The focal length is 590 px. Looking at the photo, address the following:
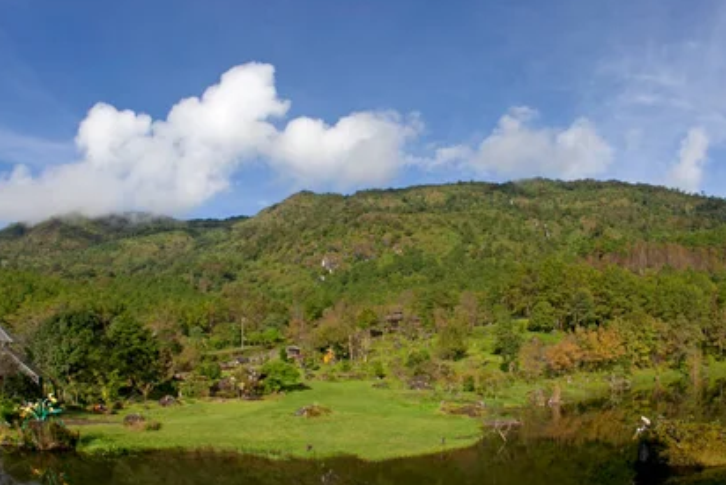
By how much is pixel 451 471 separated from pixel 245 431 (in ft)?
47.9

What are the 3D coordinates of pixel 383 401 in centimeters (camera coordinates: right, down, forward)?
(182, 1391, 5117)

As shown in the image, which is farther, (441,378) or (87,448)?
(441,378)

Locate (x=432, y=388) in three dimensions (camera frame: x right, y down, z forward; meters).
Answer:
(7.03, 14.72, 58.41)

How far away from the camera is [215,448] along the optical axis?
114 ft

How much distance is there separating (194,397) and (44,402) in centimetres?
1847

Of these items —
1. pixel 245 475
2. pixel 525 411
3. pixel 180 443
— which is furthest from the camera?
pixel 525 411

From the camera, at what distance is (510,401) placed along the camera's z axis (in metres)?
52.1

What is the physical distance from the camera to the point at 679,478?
87.6ft

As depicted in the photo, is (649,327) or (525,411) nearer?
(525,411)

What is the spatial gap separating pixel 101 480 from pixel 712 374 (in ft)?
219

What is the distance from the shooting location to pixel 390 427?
38.7 metres

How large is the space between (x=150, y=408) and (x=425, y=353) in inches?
1376

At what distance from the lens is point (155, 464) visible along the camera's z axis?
31952 millimetres

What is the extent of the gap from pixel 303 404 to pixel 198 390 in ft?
38.7

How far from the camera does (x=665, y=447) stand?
2897 centimetres

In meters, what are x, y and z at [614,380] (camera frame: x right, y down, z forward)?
(26.51, 14.54, 60.13)

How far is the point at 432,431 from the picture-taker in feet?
125

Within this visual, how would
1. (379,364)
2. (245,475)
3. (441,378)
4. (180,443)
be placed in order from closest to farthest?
(245,475)
(180,443)
(441,378)
(379,364)

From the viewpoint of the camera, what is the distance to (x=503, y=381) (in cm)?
5945

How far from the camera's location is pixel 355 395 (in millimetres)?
55063

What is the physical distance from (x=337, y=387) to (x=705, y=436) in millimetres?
39089

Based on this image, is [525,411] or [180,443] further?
[525,411]
